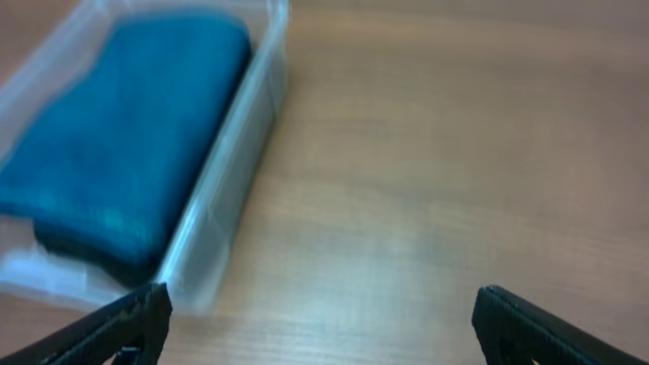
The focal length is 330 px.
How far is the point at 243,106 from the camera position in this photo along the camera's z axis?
332 millimetres

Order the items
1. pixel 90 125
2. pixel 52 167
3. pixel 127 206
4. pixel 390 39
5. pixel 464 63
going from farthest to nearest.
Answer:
pixel 390 39 → pixel 464 63 → pixel 90 125 → pixel 52 167 → pixel 127 206

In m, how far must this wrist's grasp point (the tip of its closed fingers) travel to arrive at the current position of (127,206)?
0.255

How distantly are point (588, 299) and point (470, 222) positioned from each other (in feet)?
0.446

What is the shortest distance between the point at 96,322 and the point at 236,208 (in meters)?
0.334

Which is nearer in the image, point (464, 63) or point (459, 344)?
point (459, 344)

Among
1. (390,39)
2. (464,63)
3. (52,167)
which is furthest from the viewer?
(390,39)

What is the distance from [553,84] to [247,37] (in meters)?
0.446

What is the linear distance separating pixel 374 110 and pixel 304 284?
10.55 inches

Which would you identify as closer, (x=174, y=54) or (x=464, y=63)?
(x=174, y=54)

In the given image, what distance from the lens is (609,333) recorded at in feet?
1.061

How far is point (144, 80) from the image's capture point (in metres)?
0.360

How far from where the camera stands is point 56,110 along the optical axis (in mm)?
380

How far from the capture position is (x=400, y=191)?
0.416 m

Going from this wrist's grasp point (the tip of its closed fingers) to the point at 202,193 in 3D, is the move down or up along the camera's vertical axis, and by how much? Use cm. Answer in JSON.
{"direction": "up", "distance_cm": 2.4}

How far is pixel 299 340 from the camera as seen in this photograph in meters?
0.339

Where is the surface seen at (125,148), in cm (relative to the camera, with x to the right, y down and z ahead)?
(-19.0, -3.1, 31.5)

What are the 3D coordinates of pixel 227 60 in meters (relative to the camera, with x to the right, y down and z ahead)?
(-0.106, -0.137, 0.372)

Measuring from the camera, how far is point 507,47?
0.533 meters

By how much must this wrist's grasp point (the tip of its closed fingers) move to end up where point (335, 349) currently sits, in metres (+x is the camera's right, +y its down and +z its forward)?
(0.014, 0.136, 0.238)

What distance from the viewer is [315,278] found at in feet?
1.211

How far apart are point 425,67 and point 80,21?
0.486 meters

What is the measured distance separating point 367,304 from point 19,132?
0.428 metres

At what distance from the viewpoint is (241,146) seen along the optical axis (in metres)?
0.365

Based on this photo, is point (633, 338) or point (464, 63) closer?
point (633, 338)

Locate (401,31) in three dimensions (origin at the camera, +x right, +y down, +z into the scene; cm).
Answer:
(13.8, -25.9, 56.8)

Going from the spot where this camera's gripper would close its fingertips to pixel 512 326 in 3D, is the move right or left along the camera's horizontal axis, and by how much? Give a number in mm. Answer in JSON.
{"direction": "right", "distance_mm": 46}
